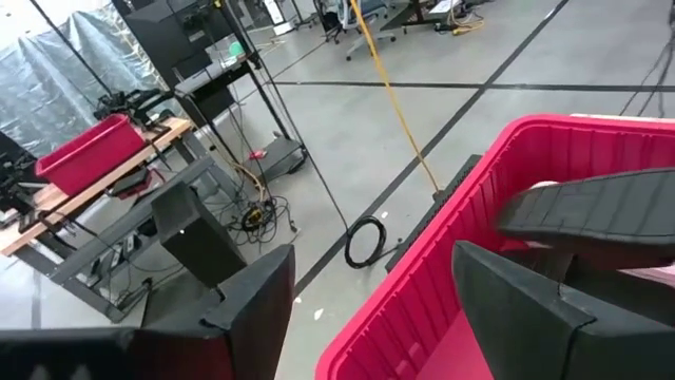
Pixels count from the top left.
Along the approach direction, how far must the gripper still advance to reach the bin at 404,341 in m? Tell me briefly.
0.284 meters or so.
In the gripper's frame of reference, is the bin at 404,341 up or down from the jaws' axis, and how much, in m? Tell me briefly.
It's 0.305 meters down in the gripper's frame.
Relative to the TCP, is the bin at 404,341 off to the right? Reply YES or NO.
YES.
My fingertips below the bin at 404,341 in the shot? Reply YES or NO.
NO.
